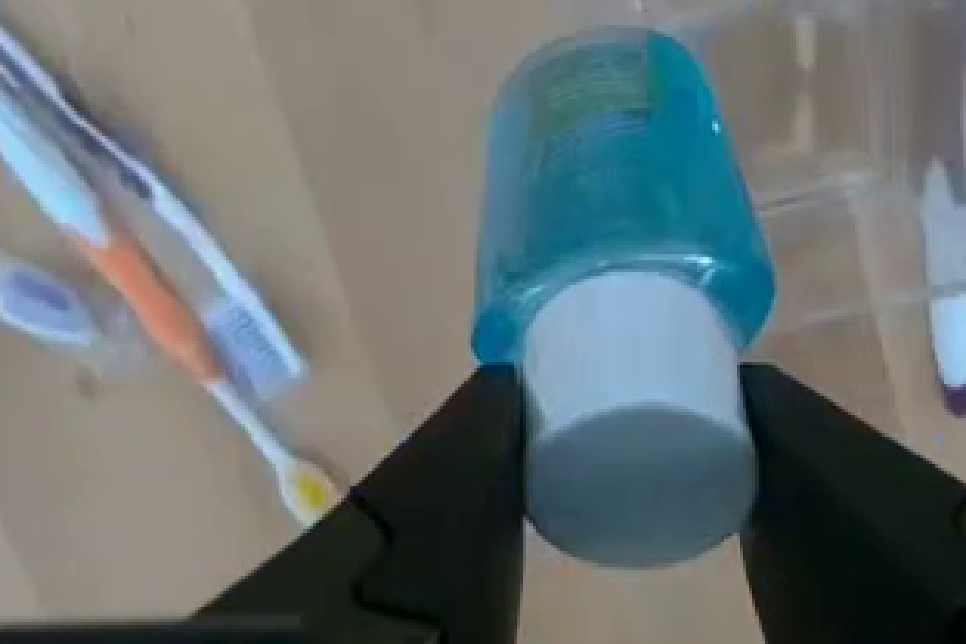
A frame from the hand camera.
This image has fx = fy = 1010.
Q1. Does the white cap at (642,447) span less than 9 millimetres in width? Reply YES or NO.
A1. NO.

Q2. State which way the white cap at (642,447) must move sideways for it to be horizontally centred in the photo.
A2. Left.

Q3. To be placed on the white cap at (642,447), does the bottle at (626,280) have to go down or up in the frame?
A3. Down.

